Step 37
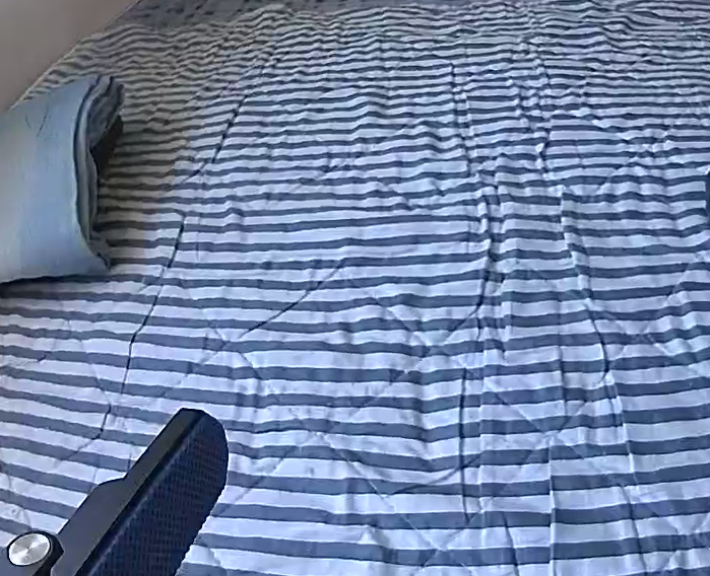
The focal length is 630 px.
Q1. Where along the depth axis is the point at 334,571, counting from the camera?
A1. 32.6 cm.

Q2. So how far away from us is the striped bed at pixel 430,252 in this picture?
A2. Depth: 48.4 cm.

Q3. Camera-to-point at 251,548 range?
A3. It's roughly 34.1 cm from the lens.

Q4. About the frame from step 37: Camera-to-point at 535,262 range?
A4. Maybe 45.6 cm.

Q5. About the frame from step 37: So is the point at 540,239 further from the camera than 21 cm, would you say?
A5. yes

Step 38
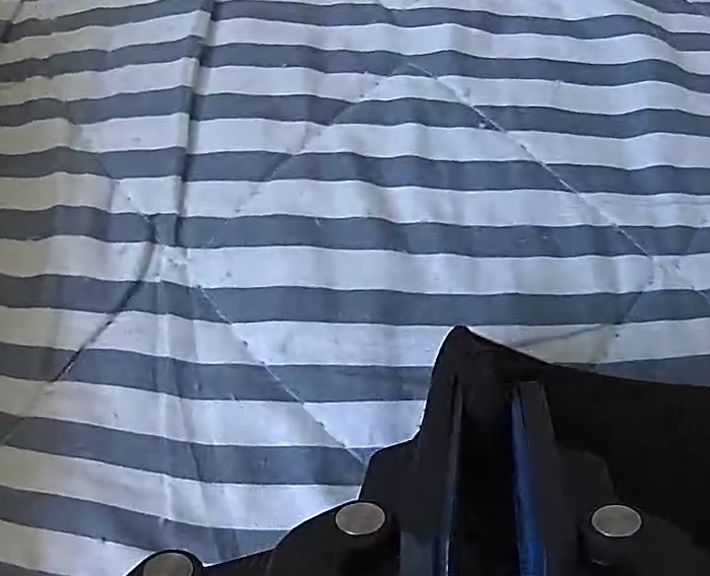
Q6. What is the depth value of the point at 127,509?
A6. That's 15.8 cm.

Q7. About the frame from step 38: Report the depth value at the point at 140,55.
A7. The camera is 21.0 cm from the point at 140,55.

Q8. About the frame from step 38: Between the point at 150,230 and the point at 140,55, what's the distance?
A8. 7.2 cm or so.

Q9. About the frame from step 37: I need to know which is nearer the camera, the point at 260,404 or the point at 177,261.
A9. The point at 260,404.

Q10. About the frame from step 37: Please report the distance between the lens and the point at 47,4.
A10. Depth: 84.5 cm.

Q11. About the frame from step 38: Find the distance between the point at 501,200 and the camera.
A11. About 18.7 cm from the camera.

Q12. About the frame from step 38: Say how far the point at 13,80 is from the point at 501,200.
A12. Estimated: 19.0 cm.

